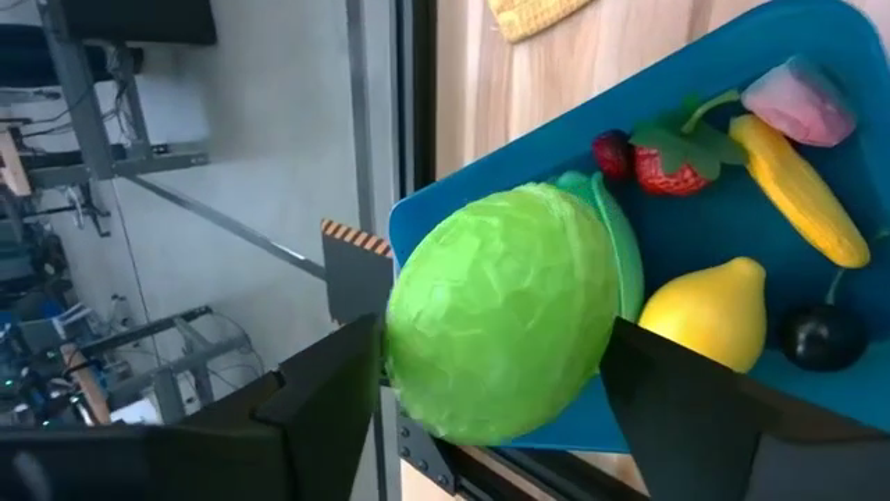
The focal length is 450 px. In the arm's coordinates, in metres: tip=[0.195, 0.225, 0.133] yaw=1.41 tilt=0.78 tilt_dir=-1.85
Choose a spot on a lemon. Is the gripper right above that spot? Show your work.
Lemon: pixel (707, 319)
Spot straight below the gripper: (490, 334)
Error right in the picture ≈ 0.026 m
Error up in the picture ≈ -0.016 m (as if seen from straight overhead; perspective puts the point's pixel above the landing spot)
Picture right, in the arm's axes = (cos(yaw), sin(yaw)) = (cos(1.41), sin(1.41)) = (0.160, 0.987)
Picture up, in the arm's axes = (-sin(yaw), cos(yaw)) = (-0.987, 0.160)
Move = error right × picture right + error up × picture up = 0.026 × (0.160, 0.987) + (-0.016) × (-0.987, 0.160) = (0.020, 0.023) m
Target = tip + move = (0.195, 0.225) + (0.020, 0.023) = (0.215, 0.248) m
Distance to move = √(0.020² + 0.023²) = 0.030 m
Lined up (within 0.02 m)? 0.030 ≥ 0.02, so no
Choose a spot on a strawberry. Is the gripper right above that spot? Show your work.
Strawberry: pixel (668, 159)
Spot straight below the gripper: (490, 334)
Error right in the picture ≈ 0.003 m
Error up in the picture ≈ 0.038 m
Picture right, in the arm's axes = (cos(yaw), sin(yaw)) = (cos(1.41), sin(1.41)) = (0.160, 0.987)
Picture up, in the arm's axes = (-sin(yaw), cos(yaw)) = (-0.987, 0.160)
Move = error right × picture right + error up × picture up = 0.003 × (0.160, 0.987) + 0.038 × (-0.987, 0.160) = (-0.037, 0.009) m
Target = tip + move = (0.195, 0.225) + (-0.037, 0.009) = (0.158, 0.234) m
Distance to move = √((-0.037)² + 0.009²) = 0.038 m
Lined up (within 0.02 m)? 0.038 ≥ 0.02, so no
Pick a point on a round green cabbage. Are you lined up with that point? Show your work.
Round green cabbage: pixel (502, 331)
Spot straight below the gripper: (490, 334)
Error right in the picture ≈ 0.017 m
Error up in the picture ≈ 0.012 m
Picture right, in the arm's axes = (cos(yaw), sin(yaw)) = (cos(1.41), sin(1.41)) = (0.160, 0.987)
Picture up, in the arm's axes = (-sin(yaw), cos(yaw)) = (-0.987, 0.160)
Move = error right × picture right + error up × picture up = 0.017 × (0.160, 0.987) + 0.012 × (-0.987, 0.160) = (-0.009, 0.019) m
Target = tip + move = (0.195, 0.225) + (-0.009, 0.019) = (0.186, 0.244) m
Distance to move = √((-0.009)² + 0.019²) = 0.021 m
Lined up (within 0.02 m)? 0.021 ≥ 0.02, so no
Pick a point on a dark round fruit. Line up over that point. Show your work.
Dark round fruit: pixel (821, 336)
Spot straight below the gripper: (490, 334)
Error right in the picture ≈ 0.056 m
Error up in the picture ≈ -0.020 m
Picture right, in the arm's axes = (cos(yaw), sin(yaw)) = (cos(1.41), sin(1.41)) = (0.160, 0.987)
Picture up, in the arm's axes = (-sin(yaw), cos(yaw)) = (-0.987, 0.160)
Move = error right × picture right + error up × picture up = 0.056 × (0.160, 0.987) + (-0.020) × (-0.987, 0.160) = (0.029, 0.052) m
Target = tip + move = (0.195, 0.225) + (0.029, 0.052) = (0.224, 0.277) m
Distance to move = √(0.029² + 0.052²) = 0.060 m
Lined up before moving (within 0.02 m)? 0.060 ≥ 0.02, so no
